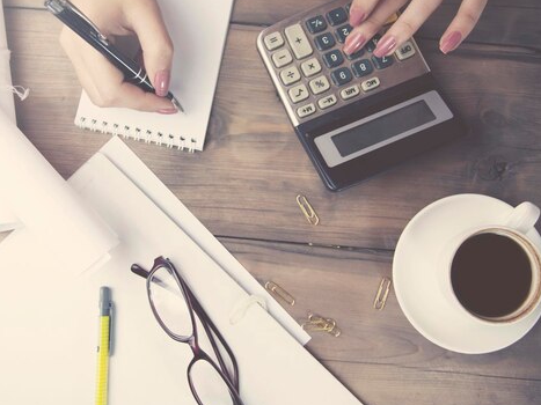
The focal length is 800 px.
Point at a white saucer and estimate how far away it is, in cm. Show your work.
Location: (428, 288)
Edges: (436, 201), (469, 353)
Apparent span = √((469 − 436)² + (353 − 201)²) = 156 px
True span ≈ 12.2 cm
Depth = focal length × true span ÷ apparent span = 800 × 12.2 ÷ 156 = 62.6 cm
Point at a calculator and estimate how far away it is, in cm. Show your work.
Location: (355, 95)
Edges: (267, 28), (424, 151)
Apparent span = √((424 − 267)² + (151 − 28)²) = 199 px
True span ≈ 16.7 cm
Depth = focal length × true span ÷ apparent span = 800 × 16.7 ÷ 199 = 67.1 cm
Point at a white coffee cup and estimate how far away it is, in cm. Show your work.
Location: (518, 238)
Edges: (454, 309), (540, 211)
Apparent span = √((540 − 454)² + (309 − 211)²) = 130 px
True span ≈ 9.7 cm
Depth = focal length × true span ÷ apparent span = 800 × 9.7 ÷ 130 = 59.7 cm
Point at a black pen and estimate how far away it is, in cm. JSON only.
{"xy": [102, 43], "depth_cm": 61.9}
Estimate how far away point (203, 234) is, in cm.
67.3
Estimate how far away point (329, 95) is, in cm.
67.0
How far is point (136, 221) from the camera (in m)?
0.67
